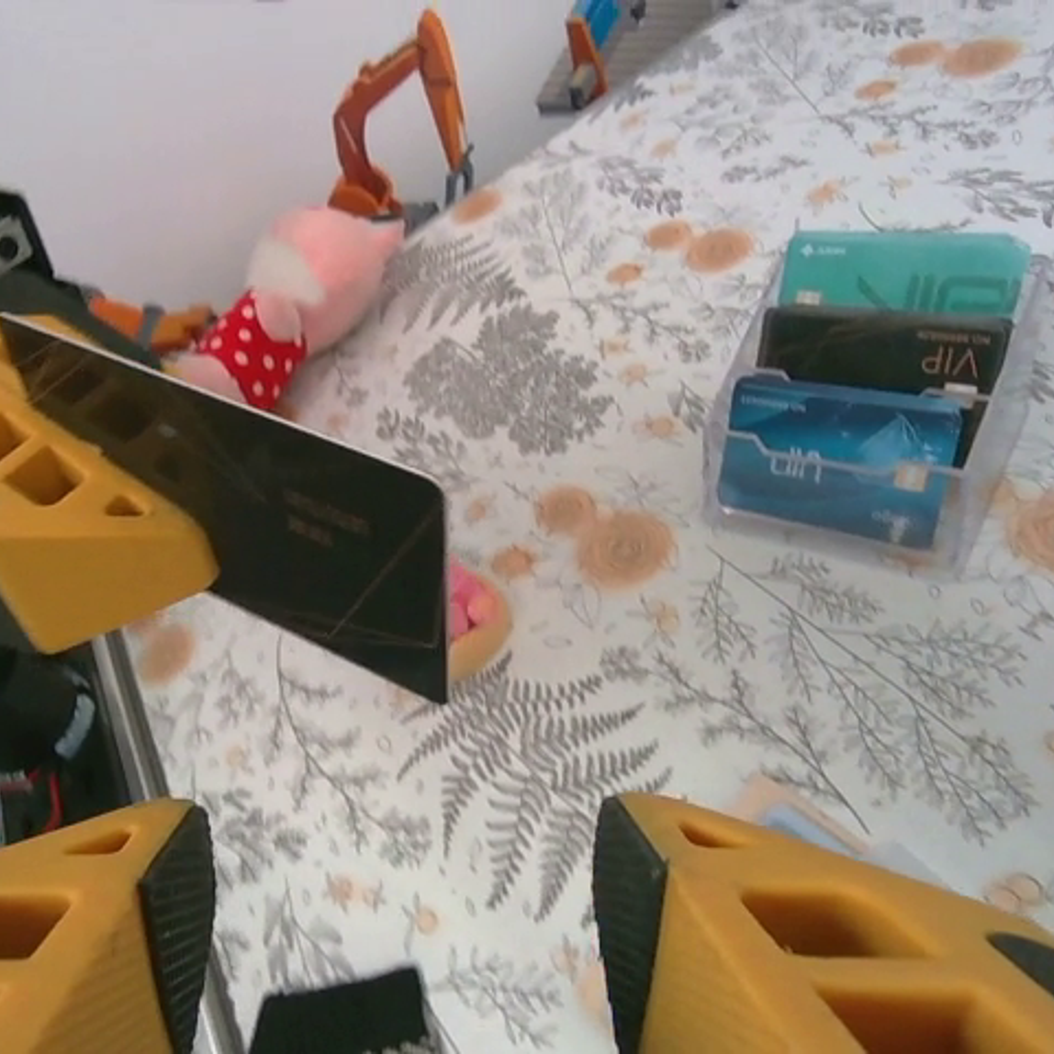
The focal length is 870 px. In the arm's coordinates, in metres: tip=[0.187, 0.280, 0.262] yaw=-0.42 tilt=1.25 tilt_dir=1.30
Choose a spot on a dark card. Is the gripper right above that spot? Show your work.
Dark card: at (271, 525)
Spot straight below the gripper: below the image
Offset right in the image ≈ -0.023 m
Offset up in the image ≈ 0.057 m
Image right, in the arm's axes = (cos(yaw), sin(yaw)) = (cos(-0.42), sin(-0.42)) = (0.913, -0.408)
Image up, in the arm's axes = (-sin(yaw), cos(yaw)) = (0.408, 0.913)
Move = offset right · image right + offset up · image up = -0.023 · (0.913, -0.408) + 0.057 · (0.408, 0.913) = (0.002, 0.061) m
Goal = tip + move = (0.187, 0.280) + (0.002, 0.061) = (0.189, 0.341) m
Length of the move = √(0.002² + 0.061²) = 0.061 m
Lined up (within 0.02 m)? 0.061 ≥ 0.02, so no
